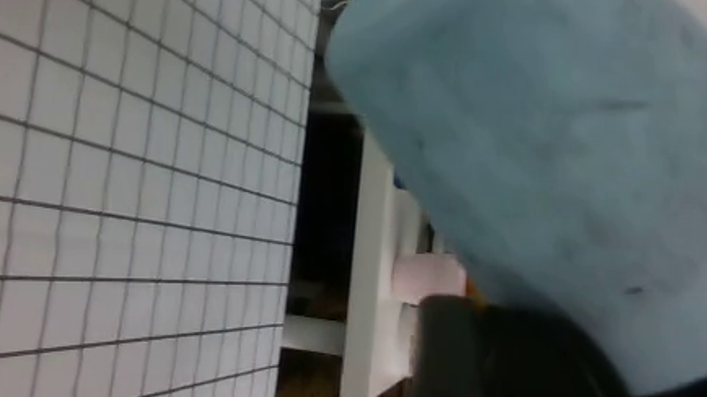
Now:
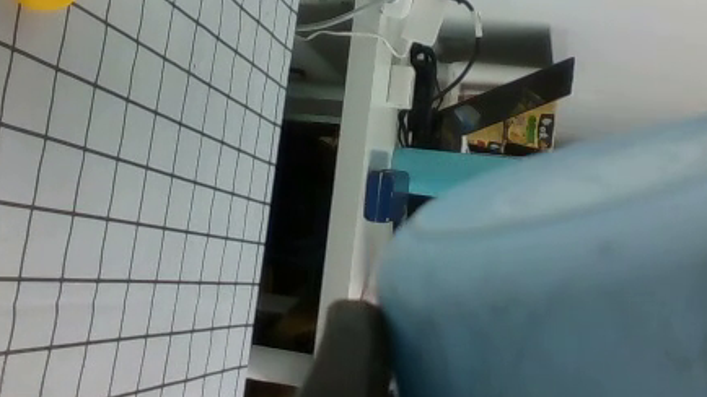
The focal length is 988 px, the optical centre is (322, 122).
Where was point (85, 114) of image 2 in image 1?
[119, 53]
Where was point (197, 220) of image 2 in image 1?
[230, 172]
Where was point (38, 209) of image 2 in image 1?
[78, 141]
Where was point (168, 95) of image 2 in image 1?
[199, 44]
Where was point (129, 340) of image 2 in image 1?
[168, 283]
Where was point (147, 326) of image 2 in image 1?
[185, 271]
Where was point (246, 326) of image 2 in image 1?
[280, 285]
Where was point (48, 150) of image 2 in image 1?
[86, 84]
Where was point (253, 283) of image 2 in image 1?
[286, 243]
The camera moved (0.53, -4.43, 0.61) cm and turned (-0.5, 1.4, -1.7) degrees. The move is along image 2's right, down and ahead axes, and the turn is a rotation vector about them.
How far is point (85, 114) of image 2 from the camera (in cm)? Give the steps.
Same point in image 1: (119, 53)
Lens distortion: small
Corrected for the turn = (119, 53) rotated by (0.5, -1.4, 1.7) degrees = (96, 38)
Parallax in y = 38 - 114 = -76 px
Pixels from centre = 38 - 122 = -84 px
Depth = (focal length * move down - pixels from centre * move ahead) / parallax = (988 * (-4.43) - (-84) * 0.61) / (-76) = (-4376.84 - (-51.24)) / (-76) = -4325.6 / (-76) = 56.9 cm
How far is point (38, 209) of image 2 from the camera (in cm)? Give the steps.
Same point in image 1: (78, 141)
Lens distortion: small
Corrected for the turn = (78, 141) rotated by (0.5, -1.4, 1.7) degrees = (52, 125)
Parallax in y = 125 - 209 = -84 px
Pixels from centre = 125 - 122 = 3 px
Depth = (focal length * move down - pixels from centre * move ahead) / parallax = (988 * (-4.43) - 3 * 0.61) / (-84) = (-4376.84 - 1.83) / (-84) = -4378.67 / (-84) = 52.1 cm
